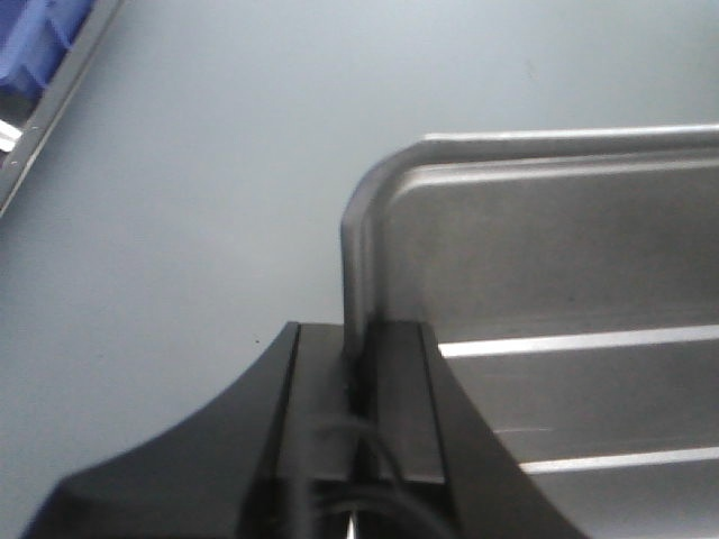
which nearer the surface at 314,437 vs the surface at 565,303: the surface at 314,437
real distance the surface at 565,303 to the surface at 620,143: 4.0 centimetres
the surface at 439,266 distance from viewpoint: 13.0 centimetres
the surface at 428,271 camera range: 13.0 centimetres
